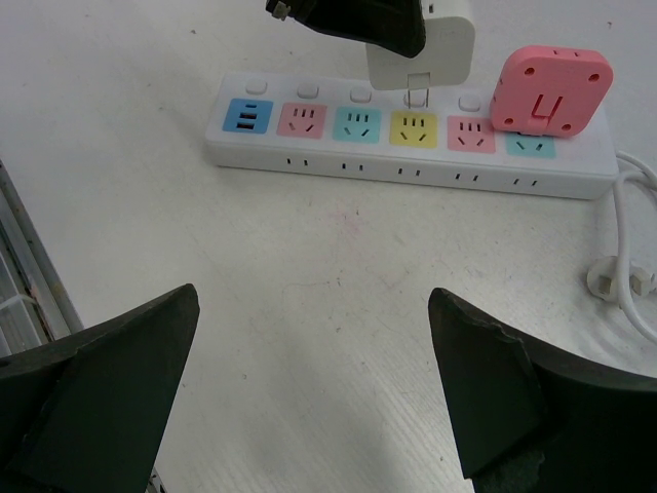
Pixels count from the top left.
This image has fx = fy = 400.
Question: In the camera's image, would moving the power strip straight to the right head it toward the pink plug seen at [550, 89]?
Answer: Yes

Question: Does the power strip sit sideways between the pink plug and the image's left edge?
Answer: Yes

